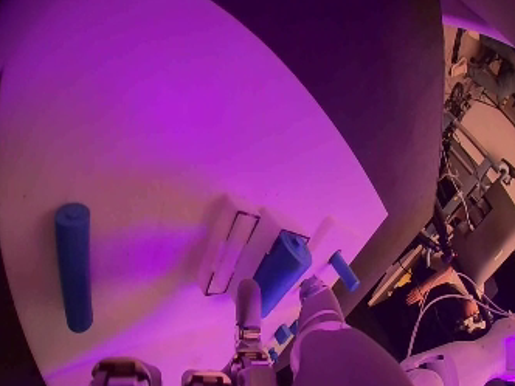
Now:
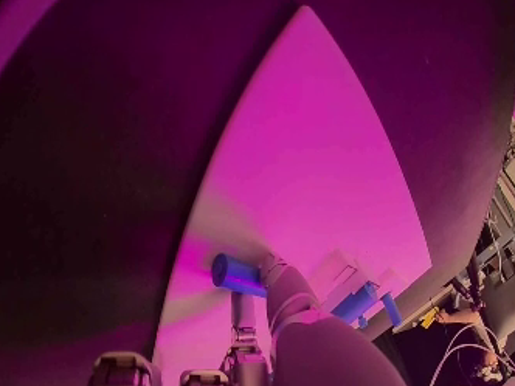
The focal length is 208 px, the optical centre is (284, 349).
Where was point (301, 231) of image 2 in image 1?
[150, 182]
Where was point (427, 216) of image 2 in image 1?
[359, 137]
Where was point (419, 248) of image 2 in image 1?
[363, 188]
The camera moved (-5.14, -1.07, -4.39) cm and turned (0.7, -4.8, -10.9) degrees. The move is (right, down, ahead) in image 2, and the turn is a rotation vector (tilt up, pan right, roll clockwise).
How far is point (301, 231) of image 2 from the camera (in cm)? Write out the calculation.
In image 1: (150, 182)
Lens distortion: too large to triangulate
Estimated depth ~ 11.8 cm
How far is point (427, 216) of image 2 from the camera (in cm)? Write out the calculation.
In image 1: (359, 137)
Lens distortion: too large to triangulate
Estimated depth ~ 16.7 cm
